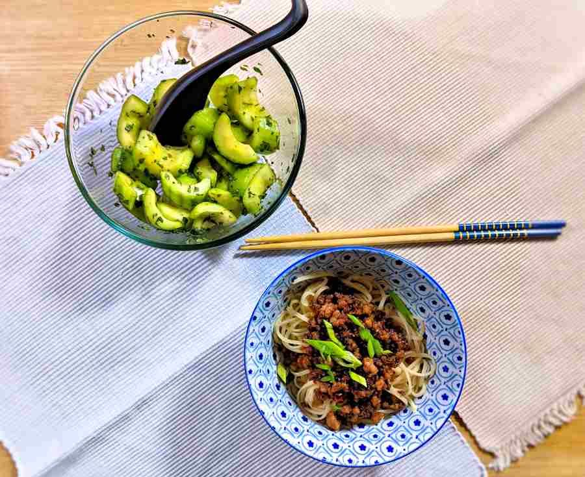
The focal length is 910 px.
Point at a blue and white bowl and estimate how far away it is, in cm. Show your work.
Pixel: (394, 426)
Endpoints: (273, 428), (448, 298)
Apparent size = √((448 - 273)² + (428 - 298)²) = 218 px
Physical size ≈ 14.8 cm
Distance from the camera = focal length × physical size / apparent size = 910 × 14.8 / 218 = 61.8 cm
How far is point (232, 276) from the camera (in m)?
0.659
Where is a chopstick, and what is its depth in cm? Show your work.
Pixel: (406, 239)
Endpoints: (240, 246), (559, 231)
Apparent size = √((559 - 240)² + (246 - 231)²) = 319 px
Physical size ≈ 23.2 cm
Distance from the camera = focal length × physical size / apparent size = 910 × 23.2 / 319 = 66.2 cm
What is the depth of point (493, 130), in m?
0.669
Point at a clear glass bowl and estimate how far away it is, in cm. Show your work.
Pixel: (104, 114)
Endpoints: (65, 130), (301, 97)
Apparent size = √((301 - 65)² + (130 - 97)²) = 238 px
Physical size ≈ 16.4 cm
Distance from the camera = focal length × physical size / apparent size = 910 × 16.4 / 238 = 62.7 cm
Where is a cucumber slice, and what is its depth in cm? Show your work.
Pixel: (160, 156)
Endpoints: (134, 148), (190, 165)
Apparent size = √((190 - 134)² + (165 - 148)²) = 59 px
Physical size ≈ 3.7 cm
Distance from the camera = focal length × physical size / apparent size = 910 × 3.7 / 59 = 57.1 cm
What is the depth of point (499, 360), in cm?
66.6
